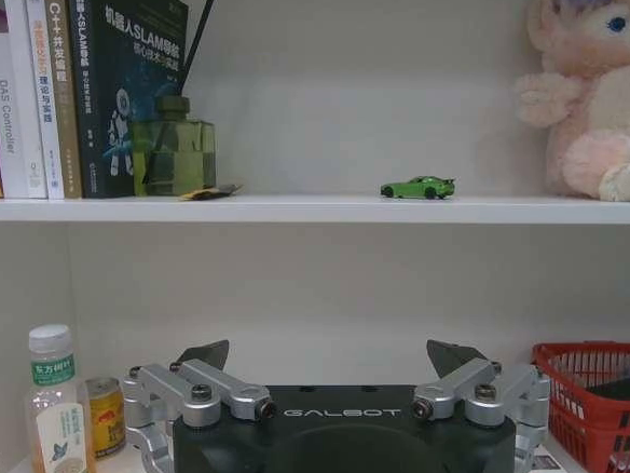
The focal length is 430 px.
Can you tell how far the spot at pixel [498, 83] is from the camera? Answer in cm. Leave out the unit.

61.0

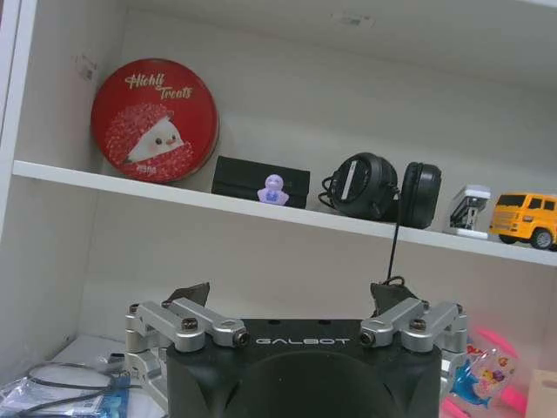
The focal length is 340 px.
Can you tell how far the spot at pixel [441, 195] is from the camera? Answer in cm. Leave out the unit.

70.3

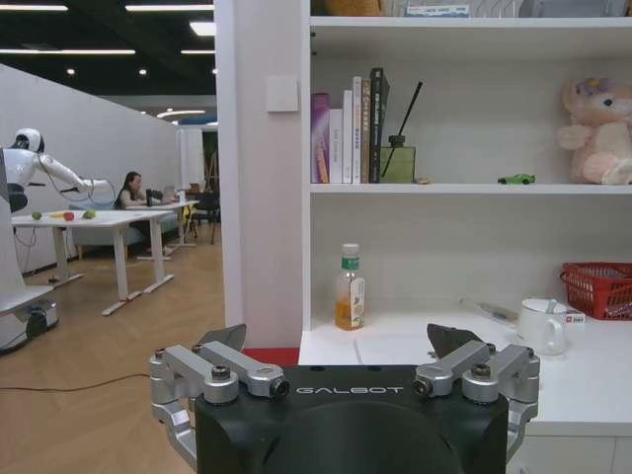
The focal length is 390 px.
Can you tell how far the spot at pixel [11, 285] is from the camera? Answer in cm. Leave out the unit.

247.9

